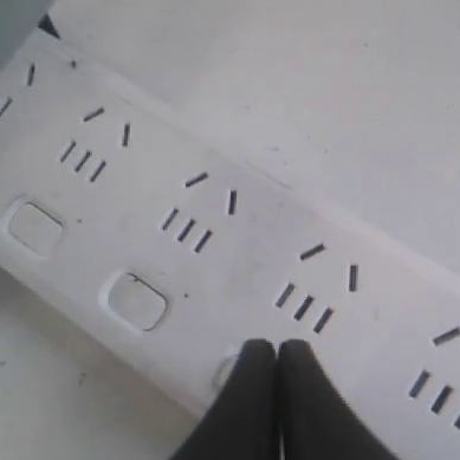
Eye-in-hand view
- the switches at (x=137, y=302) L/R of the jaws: left
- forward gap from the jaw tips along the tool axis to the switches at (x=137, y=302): 4.9 centimetres
